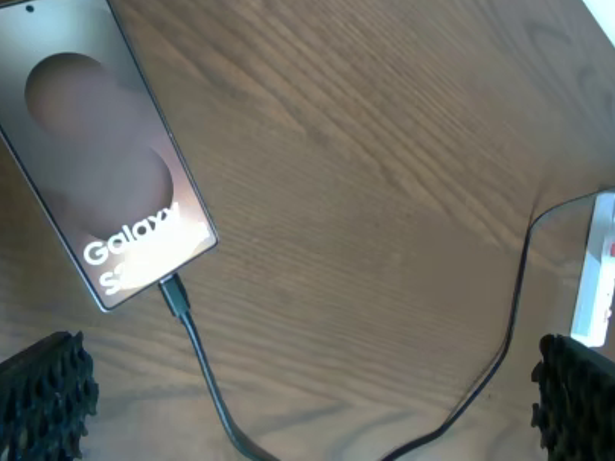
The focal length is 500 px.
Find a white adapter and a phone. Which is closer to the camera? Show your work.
White adapter: pixel (612, 256), depth ≈ 63.5 cm
Phone: pixel (40, 47), depth ≈ 24.1 cm
Depths: 24.1 < 63.5
Closer to the camera: phone
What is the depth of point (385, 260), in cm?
41.9
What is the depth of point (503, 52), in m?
0.52
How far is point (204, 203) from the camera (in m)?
0.31
